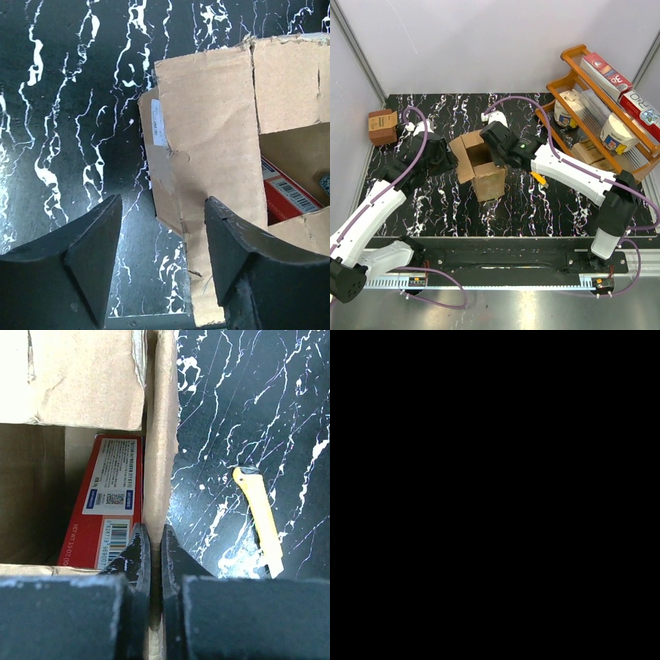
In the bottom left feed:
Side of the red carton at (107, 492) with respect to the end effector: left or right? Left
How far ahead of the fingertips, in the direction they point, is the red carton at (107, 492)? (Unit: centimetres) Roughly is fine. About 6 centimetres
